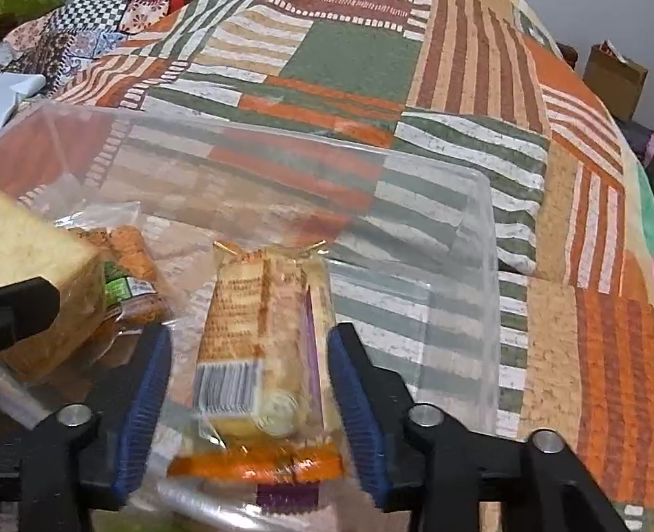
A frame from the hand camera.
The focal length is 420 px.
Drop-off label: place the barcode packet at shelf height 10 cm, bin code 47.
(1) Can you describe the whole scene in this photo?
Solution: A black and blue gripper reaches over a clear plastic container holding packaged food items. The container rests on a patchwork-style cloth with orange, green, white, tan and brown stripes. A brown cardboard box is visible in the background.
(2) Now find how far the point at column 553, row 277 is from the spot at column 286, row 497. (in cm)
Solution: 22.4
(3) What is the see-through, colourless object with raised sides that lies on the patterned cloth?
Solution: A clear plastic container
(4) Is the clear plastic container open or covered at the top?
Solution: The clear plastic container is open at the top.
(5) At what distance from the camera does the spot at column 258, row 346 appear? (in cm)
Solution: 13.9
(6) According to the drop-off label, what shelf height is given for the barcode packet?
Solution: 10 cm
